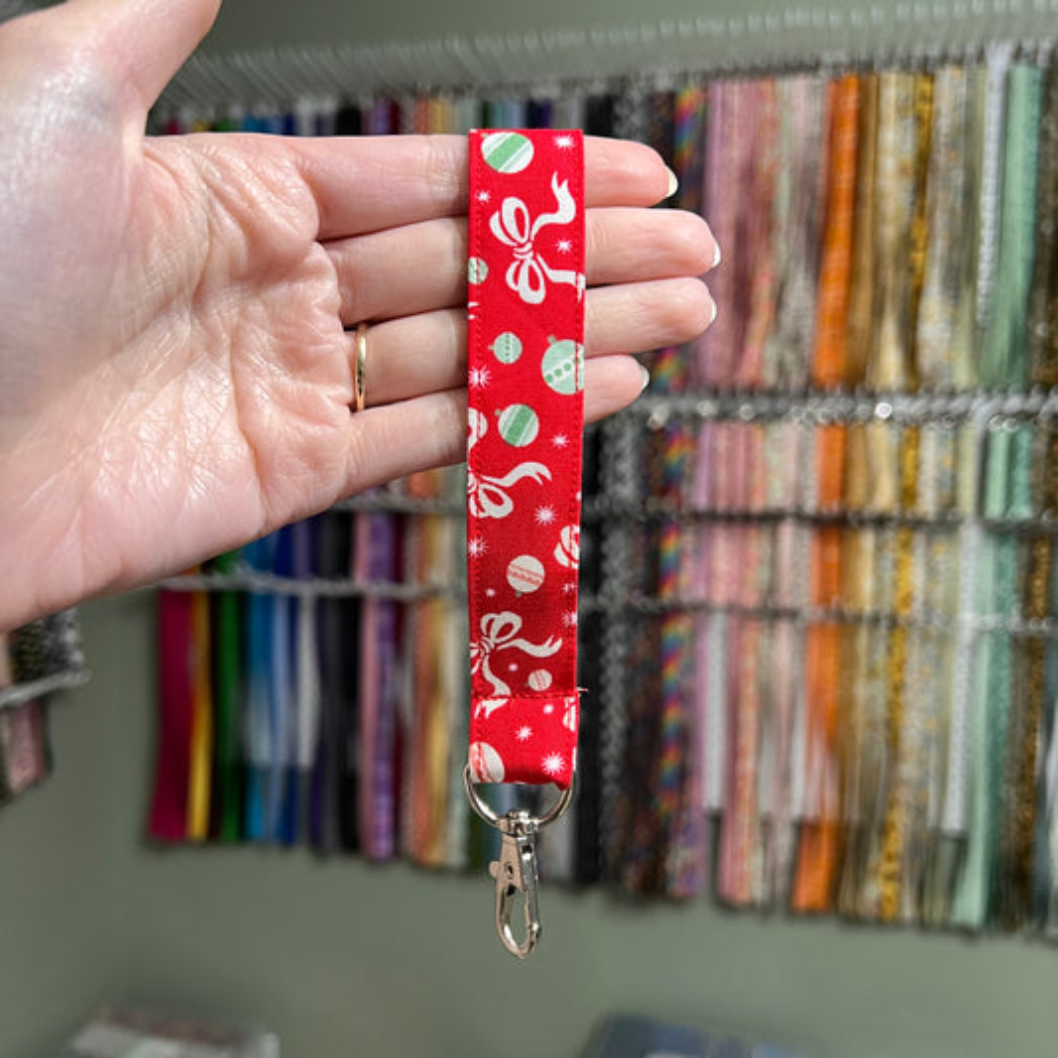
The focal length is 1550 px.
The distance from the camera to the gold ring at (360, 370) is 34.9 centimeters.
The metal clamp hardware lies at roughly 32.9 centimeters from the camera.
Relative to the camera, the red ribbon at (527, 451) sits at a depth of 34.0 centimeters.
